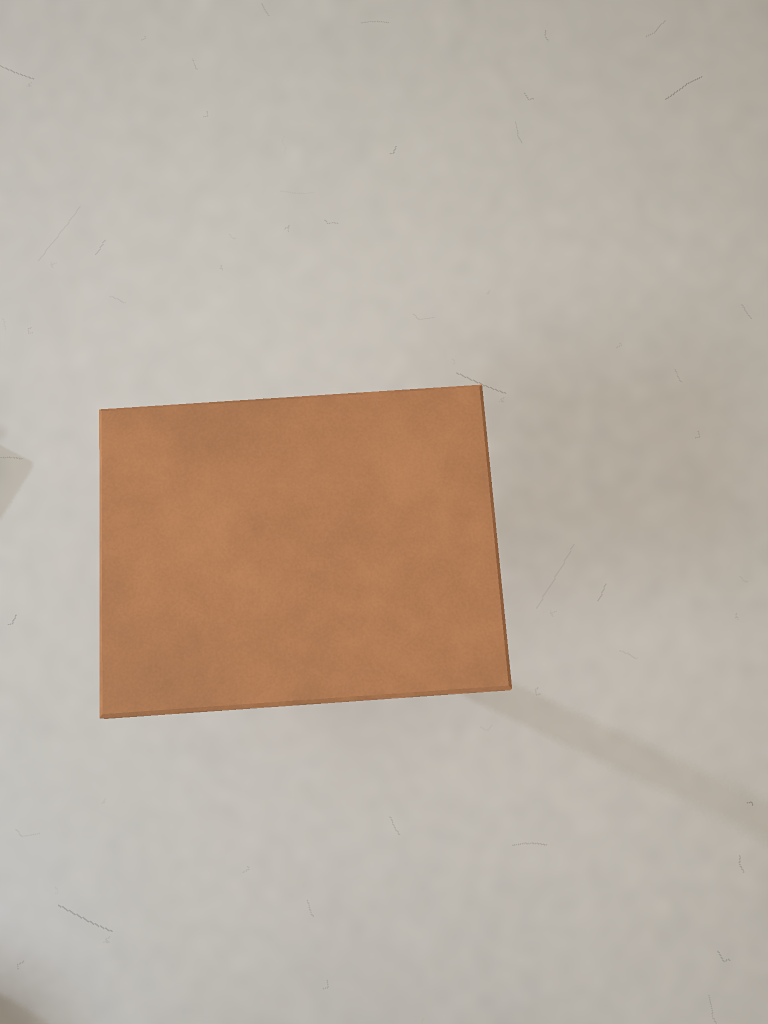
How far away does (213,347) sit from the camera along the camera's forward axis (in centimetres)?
45.3

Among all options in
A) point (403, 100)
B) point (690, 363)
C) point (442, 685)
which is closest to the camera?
point (442, 685)

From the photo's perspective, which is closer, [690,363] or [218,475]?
[218,475]

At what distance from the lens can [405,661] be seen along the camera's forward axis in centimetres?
27.3

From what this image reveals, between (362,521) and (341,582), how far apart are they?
0.061 ft

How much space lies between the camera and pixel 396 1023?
386mm

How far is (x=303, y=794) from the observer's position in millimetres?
406

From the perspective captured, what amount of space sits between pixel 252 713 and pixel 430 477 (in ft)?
0.570

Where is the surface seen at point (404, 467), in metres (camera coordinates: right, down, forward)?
(0.006, -0.013, 0.286)

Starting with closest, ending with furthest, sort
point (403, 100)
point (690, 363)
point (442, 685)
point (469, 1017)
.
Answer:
point (442, 685), point (469, 1017), point (690, 363), point (403, 100)

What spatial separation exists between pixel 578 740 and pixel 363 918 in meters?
0.113

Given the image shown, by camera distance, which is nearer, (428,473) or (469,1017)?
(428,473)

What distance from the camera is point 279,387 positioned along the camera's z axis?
448mm

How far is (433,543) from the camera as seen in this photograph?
281 mm

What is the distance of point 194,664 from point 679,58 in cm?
39.8

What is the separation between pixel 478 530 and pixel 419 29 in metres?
0.325

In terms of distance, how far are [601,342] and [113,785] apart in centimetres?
28.9

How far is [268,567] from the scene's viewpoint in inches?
10.99

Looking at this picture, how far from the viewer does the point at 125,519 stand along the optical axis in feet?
0.926

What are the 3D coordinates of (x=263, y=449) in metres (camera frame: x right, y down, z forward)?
(-0.035, -0.018, 0.287)

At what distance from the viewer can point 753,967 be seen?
1.283 feet

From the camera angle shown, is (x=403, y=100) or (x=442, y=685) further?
(x=403, y=100)

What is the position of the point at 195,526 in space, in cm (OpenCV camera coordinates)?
(-5.4, 0.4, 28.2)
